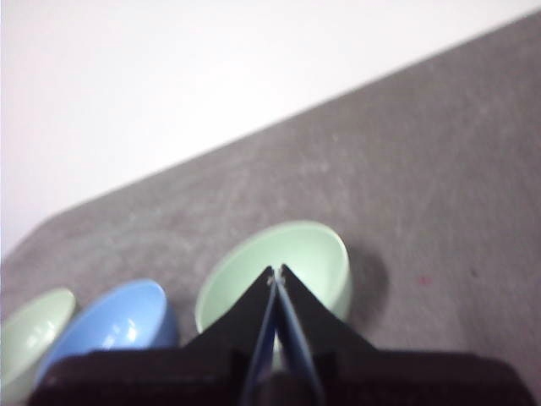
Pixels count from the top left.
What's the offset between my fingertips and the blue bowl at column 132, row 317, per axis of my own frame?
Left: 6.2 inches; down: 7.7 inches; forward: 9.0 inches
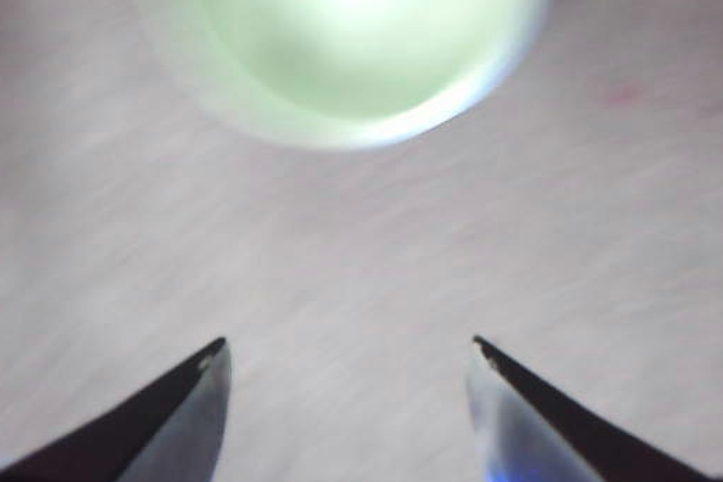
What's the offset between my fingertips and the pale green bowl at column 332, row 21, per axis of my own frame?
Left: 0.3 inches; up: 2.2 inches; forward: 7.3 inches
